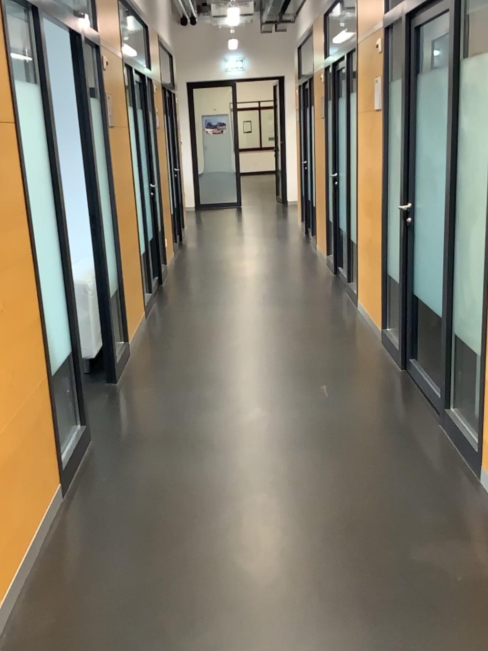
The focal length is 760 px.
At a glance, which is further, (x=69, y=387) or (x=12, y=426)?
(x=69, y=387)

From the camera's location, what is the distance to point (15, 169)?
9.27 feet

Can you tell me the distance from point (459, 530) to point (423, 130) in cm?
217

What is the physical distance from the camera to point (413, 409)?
13.4 ft

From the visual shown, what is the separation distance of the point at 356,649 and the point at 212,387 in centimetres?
246

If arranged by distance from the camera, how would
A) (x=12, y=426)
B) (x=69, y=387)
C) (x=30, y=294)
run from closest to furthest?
(x=12, y=426)
(x=30, y=294)
(x=69, y=387)

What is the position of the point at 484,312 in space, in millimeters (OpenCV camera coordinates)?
(916, -49, 2916)

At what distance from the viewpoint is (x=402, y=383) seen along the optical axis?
4.49m

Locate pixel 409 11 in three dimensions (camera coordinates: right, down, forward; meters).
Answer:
(0.91, -1.73, 4.24)

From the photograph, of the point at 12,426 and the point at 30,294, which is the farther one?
the point at 30,294

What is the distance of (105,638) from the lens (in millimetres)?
2344

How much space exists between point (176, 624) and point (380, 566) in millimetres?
749

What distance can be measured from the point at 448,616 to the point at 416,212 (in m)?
2.34

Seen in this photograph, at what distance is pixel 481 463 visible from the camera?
307 cm

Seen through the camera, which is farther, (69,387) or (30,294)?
(69,387)

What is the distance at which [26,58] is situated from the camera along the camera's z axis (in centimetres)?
307

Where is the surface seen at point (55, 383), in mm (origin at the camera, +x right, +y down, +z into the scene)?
(-898, 279, 3581)

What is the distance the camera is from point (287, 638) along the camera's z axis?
231 cm

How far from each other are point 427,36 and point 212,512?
8.70ft

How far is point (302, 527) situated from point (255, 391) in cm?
159

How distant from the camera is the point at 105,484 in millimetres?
3391

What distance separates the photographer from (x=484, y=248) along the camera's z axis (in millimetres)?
2927

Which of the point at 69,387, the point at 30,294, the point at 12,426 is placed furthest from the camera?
the point at 69,387
